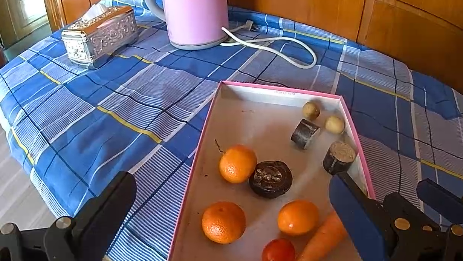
Could you estimate how far the dark round fruit at (270, 179) is from the camera in meters? Return JSON.
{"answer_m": 0.22}
How much is the width of the dark round fruit at (270, 179) in meters? Return JSON.
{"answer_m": 0.04}
Of the two, the silver tissue box at (90, 41) and the red tomato at (278, 253), which one is farther back? Return JSON.
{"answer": "silver tissue box"}
Depth of the carrot at (331, 232) from the viewer in meters? Return JSON.
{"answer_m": 0.17}
